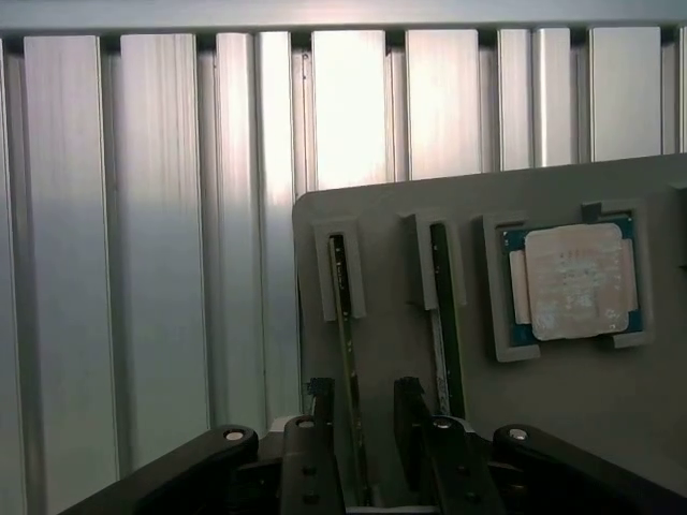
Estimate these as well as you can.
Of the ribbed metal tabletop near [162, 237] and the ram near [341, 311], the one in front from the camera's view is the ram.
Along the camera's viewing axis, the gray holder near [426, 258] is 15.0 centimeters out.
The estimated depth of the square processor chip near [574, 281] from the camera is 15.9 centimeters.
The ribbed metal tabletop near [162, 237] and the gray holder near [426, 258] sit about 10.8 centimeters from each other.
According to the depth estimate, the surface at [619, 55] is 18.0 centimeters from the camera.
